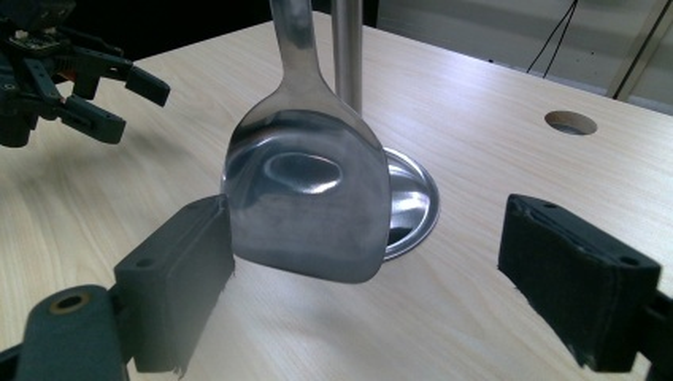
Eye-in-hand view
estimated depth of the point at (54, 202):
306 millimeters
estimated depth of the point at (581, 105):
389 millimeters
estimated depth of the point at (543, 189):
289 millimeters
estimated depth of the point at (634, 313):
65 millimeters
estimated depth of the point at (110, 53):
333 millimeters
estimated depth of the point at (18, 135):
304 millimeters
